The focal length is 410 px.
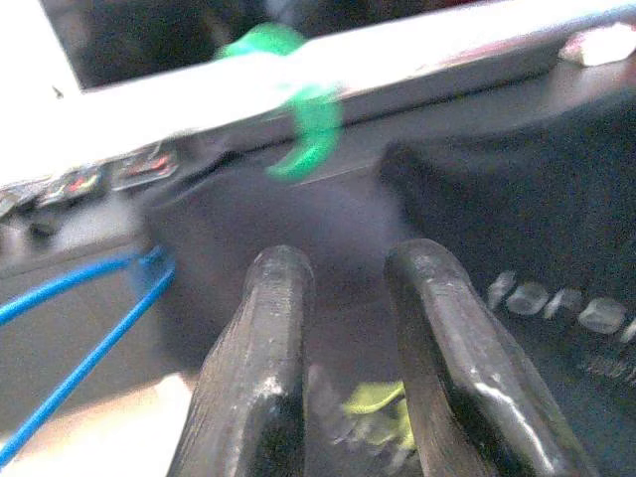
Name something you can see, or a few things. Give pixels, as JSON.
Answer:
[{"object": "green hanger", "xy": [303, 124]}]

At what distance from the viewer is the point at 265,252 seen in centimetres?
8.9

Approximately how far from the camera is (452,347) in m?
0.061

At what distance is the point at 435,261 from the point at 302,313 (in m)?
0.029

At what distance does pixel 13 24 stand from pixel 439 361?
1039mm

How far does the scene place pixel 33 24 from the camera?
784 mm

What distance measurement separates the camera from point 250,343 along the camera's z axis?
0.061 meters

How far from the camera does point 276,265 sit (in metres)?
0.081

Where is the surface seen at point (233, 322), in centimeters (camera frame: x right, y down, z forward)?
(-1.5, 1.4, 6.8)

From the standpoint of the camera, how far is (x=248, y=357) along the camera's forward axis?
59mm

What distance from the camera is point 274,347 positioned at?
0.198 ft

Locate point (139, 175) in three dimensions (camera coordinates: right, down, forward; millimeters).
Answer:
(-324, -112, 715)

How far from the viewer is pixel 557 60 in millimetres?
876
